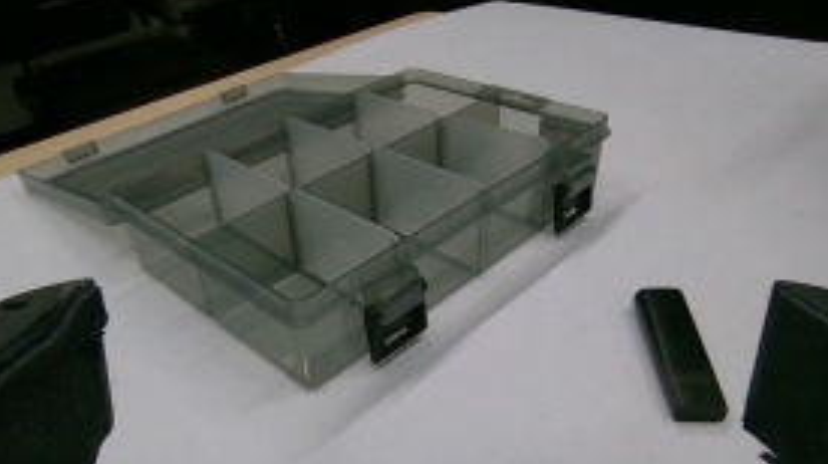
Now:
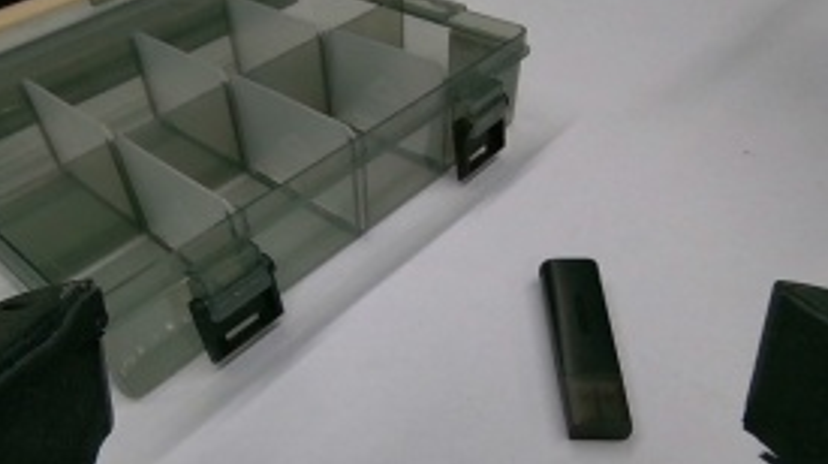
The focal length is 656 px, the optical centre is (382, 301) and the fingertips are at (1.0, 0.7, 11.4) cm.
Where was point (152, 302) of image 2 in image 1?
[338, 307]
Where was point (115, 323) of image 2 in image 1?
[301, 325]
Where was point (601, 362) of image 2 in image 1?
[696, 361]
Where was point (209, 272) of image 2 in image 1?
[378, 286]
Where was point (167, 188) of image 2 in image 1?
[333, 228]
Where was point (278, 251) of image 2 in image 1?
[427, 276]
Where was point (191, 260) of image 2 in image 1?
[353, 284]
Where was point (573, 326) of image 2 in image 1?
[668, 336]
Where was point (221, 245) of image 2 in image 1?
[385, 268]
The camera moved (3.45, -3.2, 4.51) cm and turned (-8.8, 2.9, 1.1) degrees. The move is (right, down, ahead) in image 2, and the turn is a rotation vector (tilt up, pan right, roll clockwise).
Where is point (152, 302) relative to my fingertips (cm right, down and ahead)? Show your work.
Same point in image 1: (338, 307)
Lens distortion: small
Without the rotation = (338, 307) rotated by (8.8, -2.9, -1.1) degrees = (303, 207)
Parallax in x = 303 - 152 = 151 px
Pixels from centre = 303 - 382 = -79 px
Depth = (focal length · move right - pixels from centre · move ahead) / parallax = (656 · 3.45 - (-79) · 4.51) / 151 = (2263.2 - (-356.29)) / 151 = 2619.49 / 151 = 17.3 cm
Right of the camera = (x - centre x) · depth / focal length = (152 - 382) · 17.3 / 656 = -6.1 cm
Down from the camera = (y - centre y) · depth / focal length = (302 - 301) · 17.3 / 656 = 0.0 cm
Offset = (right, down, depth) - fingertips = (-6.1, 0.0, 17.3) - (1.0, 0.7, 11.4) = (-7.1, -0.7, 5.9) cm
Between the fingers? no
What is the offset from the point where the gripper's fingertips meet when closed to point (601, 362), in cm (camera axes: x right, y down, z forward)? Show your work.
Same point in image 1: (696, 361)
Lens distortion: small
Without the rotation = (696, 361) rotated by (8.8, -2.9, -1.1) degrees = (656, 254)
Parallax in y = 254 - 362 = -108 px
Pixels from centre = 254 - 301 = -47 px
Depth = (focal length · move down - pixels from centre · move ahead) / parallax = (656 · (-3.2) - (-47) · 4.51) / (-108) = (-2099.2 - (-211.97)) / (-108) = -1887.23 / (-108) = 17.5 cm
Right of the camera = (x - centre x) · depth / focal length = (601 - 382) · 17.5 / 656 = 5.8 cm
Down from the camera = (y - centre y) · depth / focal length = (362 - 301) · 17.5 / 656 = 1.6 cm
Offset = (right, down, depth) - fingertips = (5.8, 1.6, 17.5) - (1.0, 0.7, 11.4) = (4.8, 0.9, 6.1) cm
Between the fingers? no
